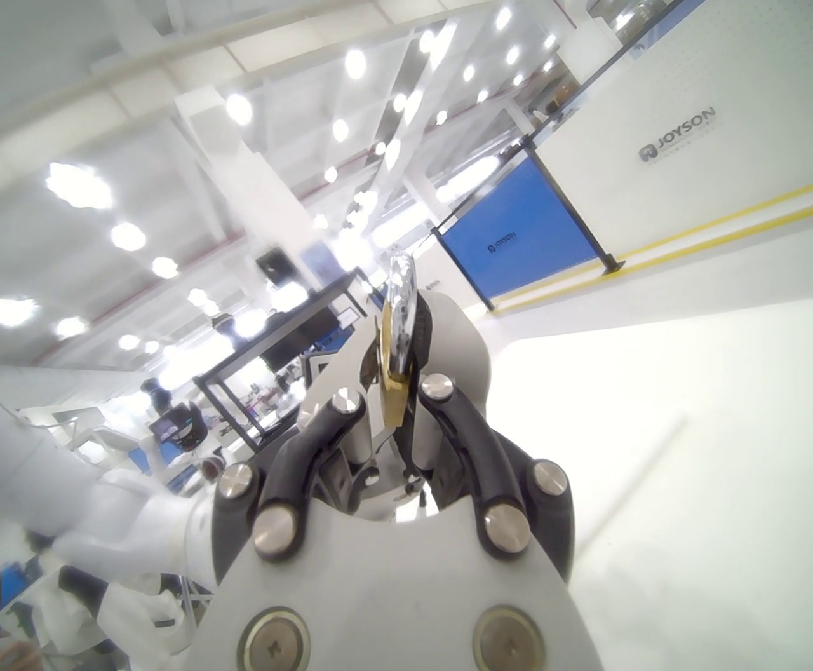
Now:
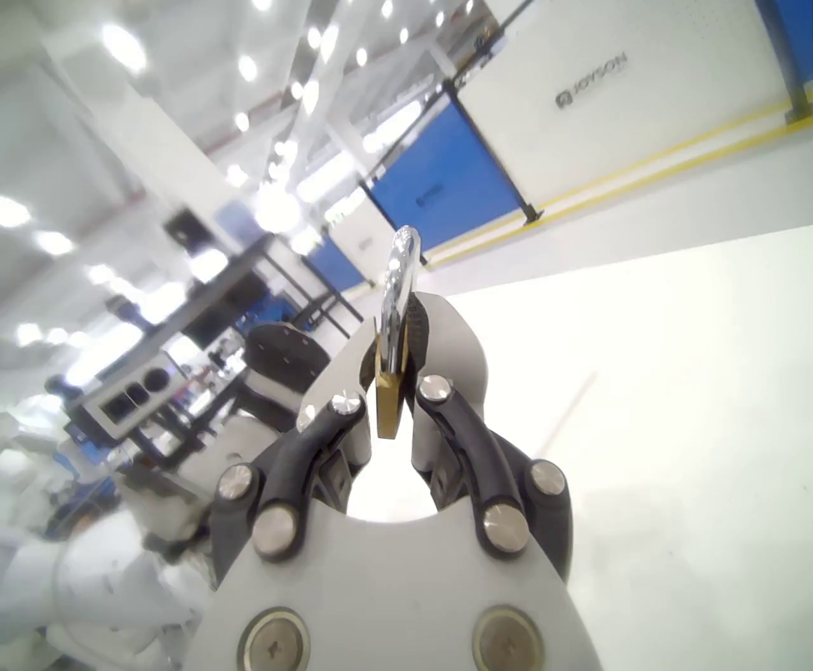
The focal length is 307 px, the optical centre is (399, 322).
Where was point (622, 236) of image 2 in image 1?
[715, 292]
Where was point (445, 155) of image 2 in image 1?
[518, 205]
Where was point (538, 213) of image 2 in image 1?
[619, 264]
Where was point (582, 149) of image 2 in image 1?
[666, 201]
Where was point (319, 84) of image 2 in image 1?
[400, 143]
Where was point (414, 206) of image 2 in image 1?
[485, 252]
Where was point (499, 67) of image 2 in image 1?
[578, 122]
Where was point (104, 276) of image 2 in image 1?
[200, 299]
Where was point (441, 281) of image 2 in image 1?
[509, 326]
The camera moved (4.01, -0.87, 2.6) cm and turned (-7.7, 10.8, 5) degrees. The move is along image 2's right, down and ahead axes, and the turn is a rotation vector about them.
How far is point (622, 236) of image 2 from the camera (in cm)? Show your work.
Same point in image 1: (715, 292)
Lens distortion: too large to triangulate
Depth: about 143.5 cm
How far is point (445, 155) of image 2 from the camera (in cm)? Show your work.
Same point in image 1: (518, 205)
Lens distortion: small
With the camera's turn undone = (518, 205) rotated by (7.7, -10.8, -5) degrees = (448, 155)
Parallax in x = 448 - 445 = 3 px, too small to triangulate
Depth: about 249.0 cm
